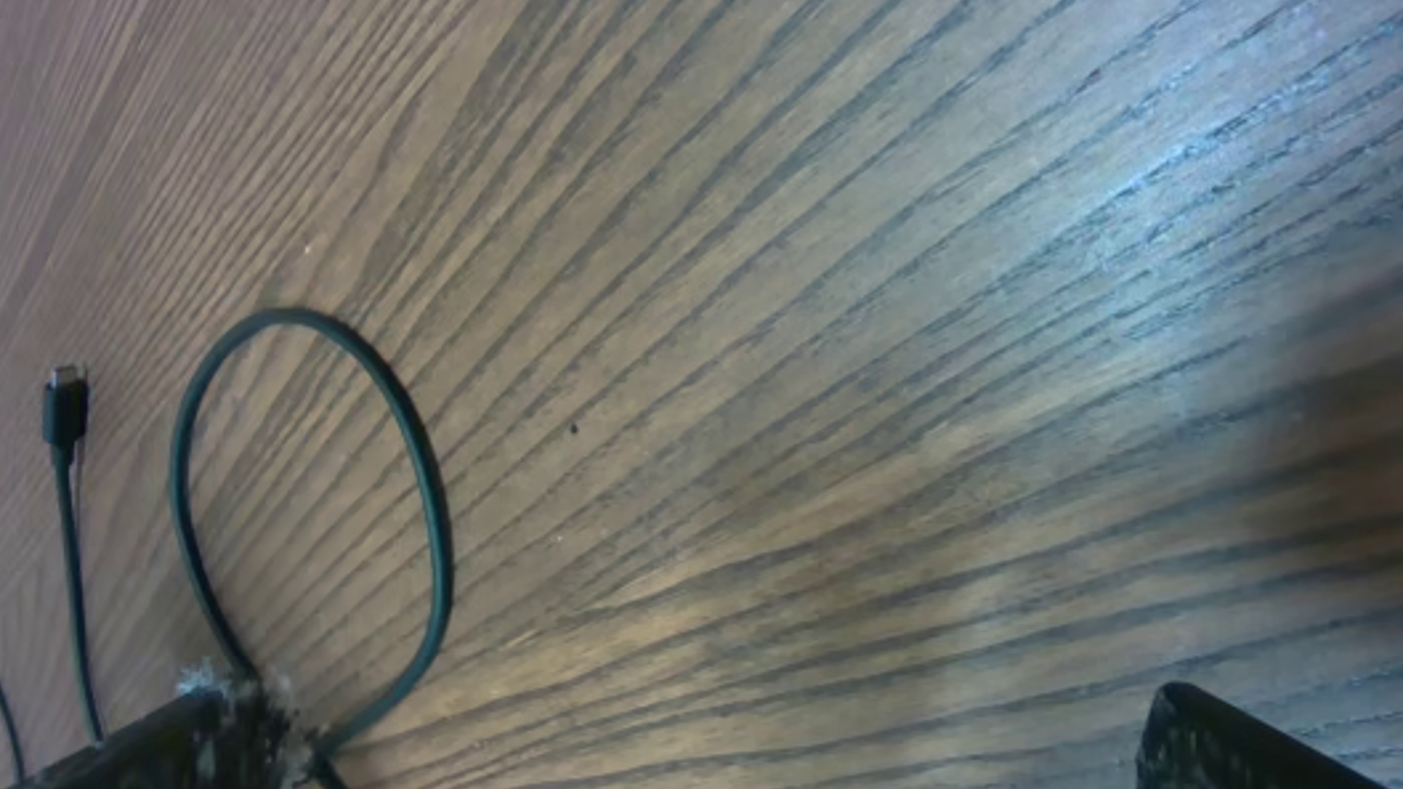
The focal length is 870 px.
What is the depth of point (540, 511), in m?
0.190
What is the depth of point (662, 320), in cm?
16.5
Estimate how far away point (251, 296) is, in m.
0.242
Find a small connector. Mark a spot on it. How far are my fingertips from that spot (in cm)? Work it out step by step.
Where the fingertips would meet: pixel (724, 724), depth ≈ 9.5 cm
Small connector: pixel (70, 389), depth ≈ 30.7 cm
Forward = object depth − fingertip depth = 30.7 − 9.5 = 21.2 cm
Right of the fingertips ≈ -23.6 cm
Down from the fingertips ≈ -4.2 cm
Total distance = √(forward² + right² + down²) = √(21.2² + (-23.6)² + (-4.2)²) = 32.0 cm
